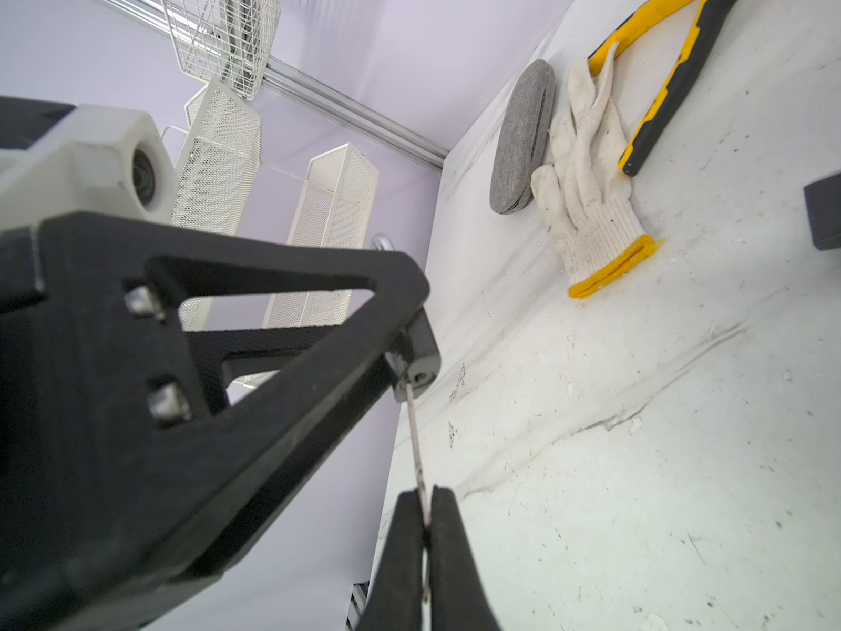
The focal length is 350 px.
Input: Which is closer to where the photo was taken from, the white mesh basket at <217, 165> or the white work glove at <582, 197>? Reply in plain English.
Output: Going with the white work glove.
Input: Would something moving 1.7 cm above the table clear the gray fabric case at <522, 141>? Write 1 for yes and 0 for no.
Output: 0
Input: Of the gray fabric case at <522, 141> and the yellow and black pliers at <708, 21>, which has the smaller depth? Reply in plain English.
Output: the yellow and black pliers
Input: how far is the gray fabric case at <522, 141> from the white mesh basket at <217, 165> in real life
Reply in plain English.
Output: Around 39.9 cm, point to point.
